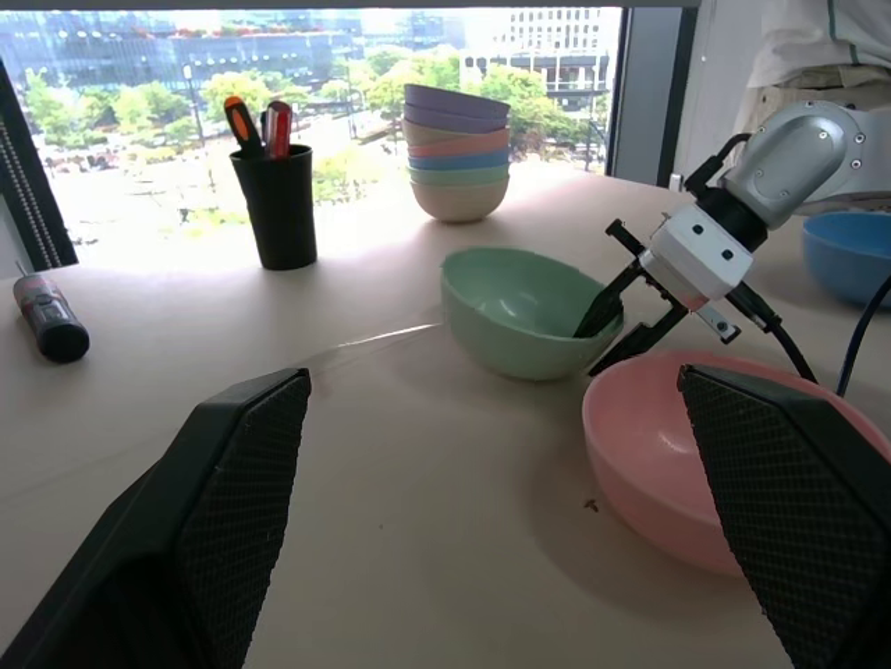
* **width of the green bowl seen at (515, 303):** 11.2 centimetres
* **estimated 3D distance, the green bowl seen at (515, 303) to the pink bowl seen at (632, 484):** 22.5 centimetres
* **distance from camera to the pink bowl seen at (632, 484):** 22.1 centimetres
